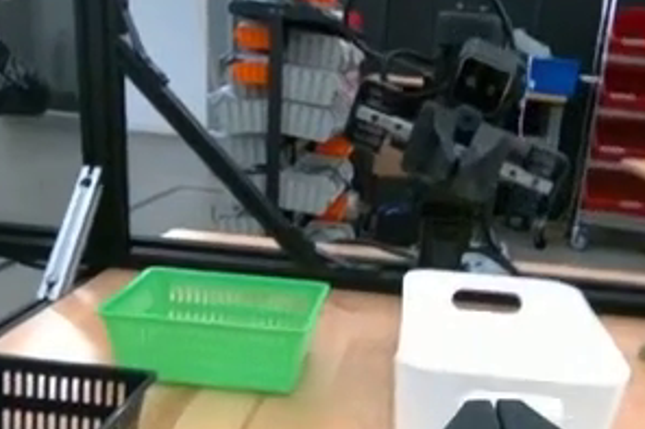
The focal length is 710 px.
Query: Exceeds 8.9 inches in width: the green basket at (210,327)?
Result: No
